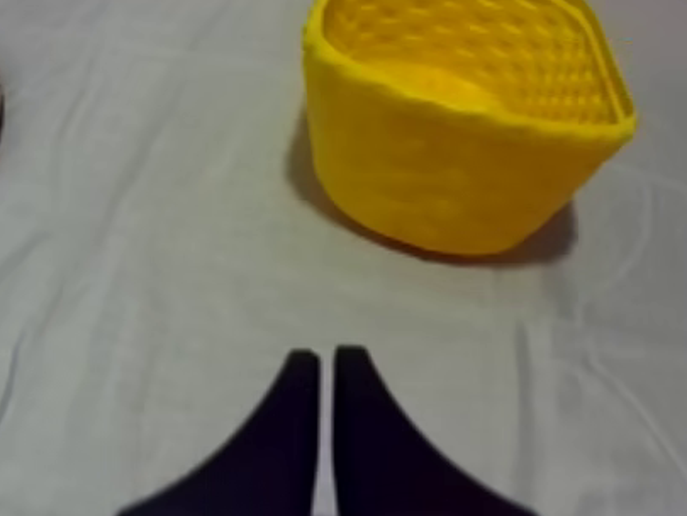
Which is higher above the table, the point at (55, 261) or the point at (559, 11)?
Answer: point at (559, 11)
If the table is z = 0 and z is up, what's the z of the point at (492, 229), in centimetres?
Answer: 3.2
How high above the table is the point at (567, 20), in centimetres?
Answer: 8.8
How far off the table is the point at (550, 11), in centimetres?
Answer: 8.6
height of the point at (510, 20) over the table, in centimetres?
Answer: 6.5
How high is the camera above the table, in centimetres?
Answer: 26.2
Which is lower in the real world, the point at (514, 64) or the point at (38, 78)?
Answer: point at (38, 78)
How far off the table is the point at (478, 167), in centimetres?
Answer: 7.6
